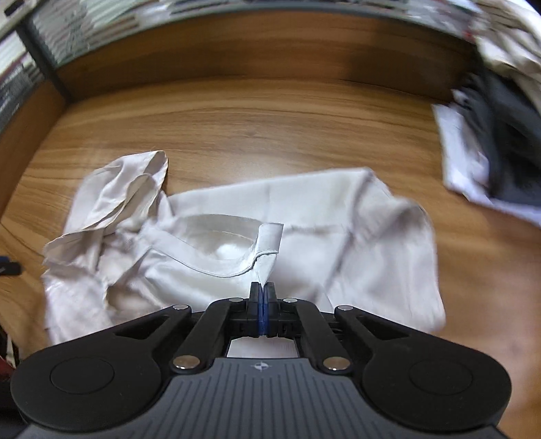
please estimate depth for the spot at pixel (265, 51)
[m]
0.37
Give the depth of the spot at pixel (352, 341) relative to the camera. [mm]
72
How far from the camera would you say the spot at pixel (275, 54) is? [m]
0.37
